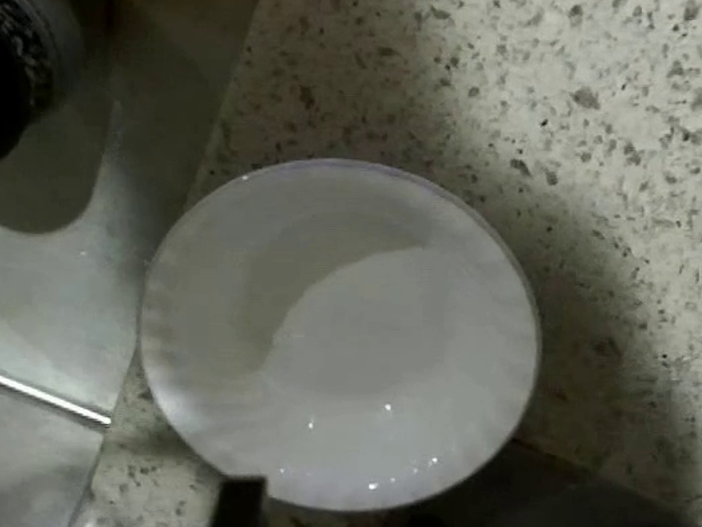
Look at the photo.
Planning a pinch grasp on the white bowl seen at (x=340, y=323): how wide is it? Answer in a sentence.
My estimate is 17.8 cm.
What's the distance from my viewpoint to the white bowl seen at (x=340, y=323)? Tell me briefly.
47.2 cm from the camera.
